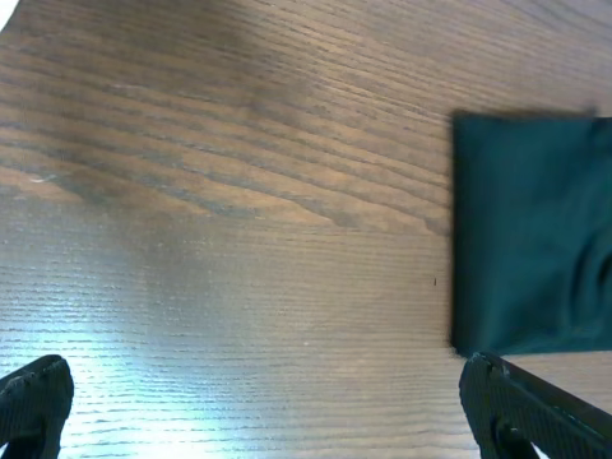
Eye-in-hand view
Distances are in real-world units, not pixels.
The straight-line distance between the spot at (599, 228) and the spot at (101, 393) is 16 in.
From the camera's viewpoint, the farther of the spot at (101, 393) and the spot at (576, 412) is the spot at (101, 393).
The range from the camera to the spot at (464, 75) is 13 in.
The distance from the camera to the spot at (19, 98) is 8 in.
distance from the spot at (328, 111) to the spot at (576, 412) is roughly 10 in
The picture puts the spot at (328, 111) at a depth of 11 in.
Along the camera's viewing axis, the spot at (599, 228) is 15 in out.
Along the camera's viewing axis, the spot at (590, 254) is 15 in out.
